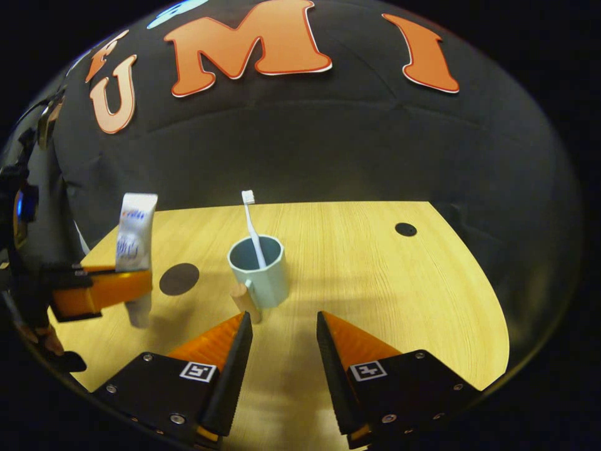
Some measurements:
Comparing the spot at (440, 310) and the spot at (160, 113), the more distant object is the spot at (160, 113).
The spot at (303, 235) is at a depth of 16.7 in.
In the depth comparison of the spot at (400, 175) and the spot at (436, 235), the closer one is the spot at (436, 235).
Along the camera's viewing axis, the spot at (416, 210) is 18.1 in out.
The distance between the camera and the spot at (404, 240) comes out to 14.9 in.
